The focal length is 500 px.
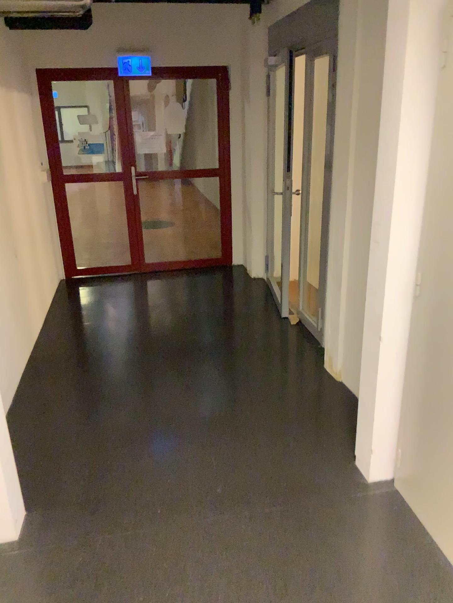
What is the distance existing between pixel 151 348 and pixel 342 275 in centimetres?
155

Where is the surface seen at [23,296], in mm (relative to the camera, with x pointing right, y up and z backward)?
(-1429, -14, -3555)

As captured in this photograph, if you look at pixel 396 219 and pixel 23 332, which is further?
pixel 23 332

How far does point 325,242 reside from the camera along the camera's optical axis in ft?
12.1

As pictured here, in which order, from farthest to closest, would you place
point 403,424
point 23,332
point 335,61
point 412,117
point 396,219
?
point 23,332 > point 335,61 > point 403,424 > point 396,219 > point 412,117

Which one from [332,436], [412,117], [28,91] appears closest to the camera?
[412,117]

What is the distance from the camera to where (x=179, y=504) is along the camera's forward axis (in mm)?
2166

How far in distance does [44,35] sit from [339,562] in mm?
4066

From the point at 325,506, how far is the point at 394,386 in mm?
589

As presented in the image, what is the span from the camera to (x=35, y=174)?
4.02 meters

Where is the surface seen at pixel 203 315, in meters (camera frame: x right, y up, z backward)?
(-0.19, -0.18, -4.30)

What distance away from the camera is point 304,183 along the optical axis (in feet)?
12.8

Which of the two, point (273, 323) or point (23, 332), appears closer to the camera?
point (23, 332)

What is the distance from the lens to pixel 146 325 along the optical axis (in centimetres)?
416

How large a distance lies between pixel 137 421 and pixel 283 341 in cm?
140

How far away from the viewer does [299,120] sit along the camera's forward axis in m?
3.83

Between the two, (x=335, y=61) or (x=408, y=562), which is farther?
(x=335, y=61)

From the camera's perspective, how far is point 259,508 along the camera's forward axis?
2.12 metres

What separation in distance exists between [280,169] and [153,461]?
280 cm

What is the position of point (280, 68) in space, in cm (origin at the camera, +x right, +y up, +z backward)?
(45, 184, -407)

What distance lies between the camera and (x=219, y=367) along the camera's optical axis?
11.3 feet

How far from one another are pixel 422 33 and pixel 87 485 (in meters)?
2.27

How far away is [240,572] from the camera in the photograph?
72.5 inches
